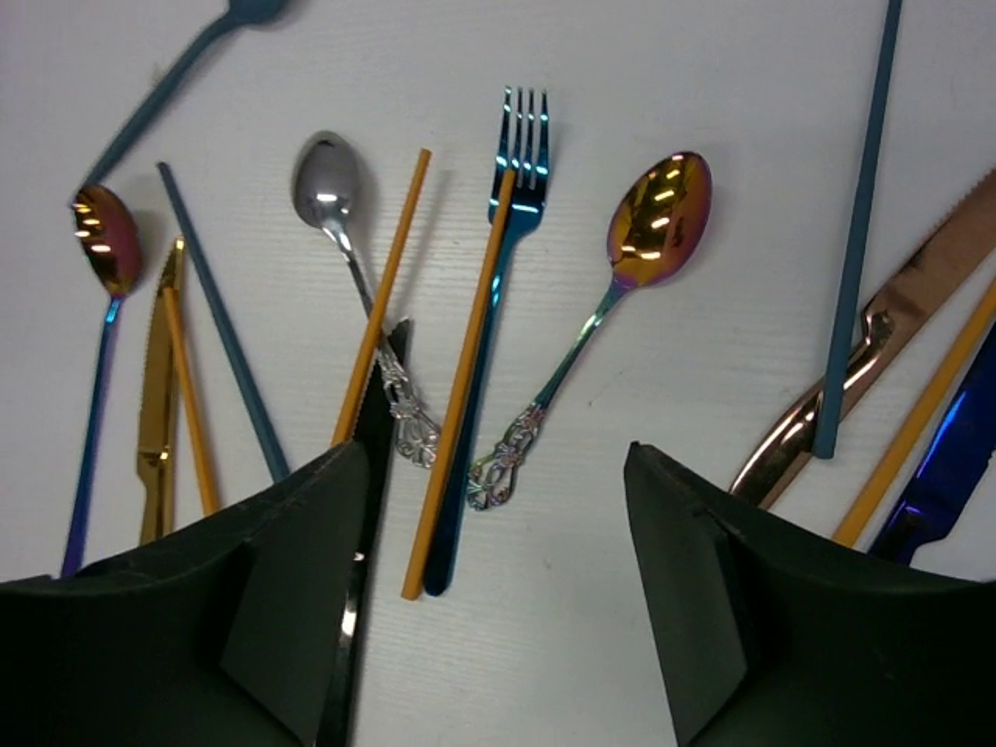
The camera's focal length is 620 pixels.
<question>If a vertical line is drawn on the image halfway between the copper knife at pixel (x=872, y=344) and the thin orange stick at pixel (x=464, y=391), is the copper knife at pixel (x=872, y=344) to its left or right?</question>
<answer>Right.</answer>
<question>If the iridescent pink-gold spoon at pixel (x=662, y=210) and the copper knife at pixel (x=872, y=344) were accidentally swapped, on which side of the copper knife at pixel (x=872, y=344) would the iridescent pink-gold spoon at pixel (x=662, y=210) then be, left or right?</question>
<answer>Right.</answer>
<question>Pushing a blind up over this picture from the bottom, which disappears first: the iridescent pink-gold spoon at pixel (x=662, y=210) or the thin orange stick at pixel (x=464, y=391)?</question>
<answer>The thin orange stick.</answer>
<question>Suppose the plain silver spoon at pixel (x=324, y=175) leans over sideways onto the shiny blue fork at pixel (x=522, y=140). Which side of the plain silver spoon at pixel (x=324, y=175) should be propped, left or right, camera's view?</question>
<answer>Right.</answer>
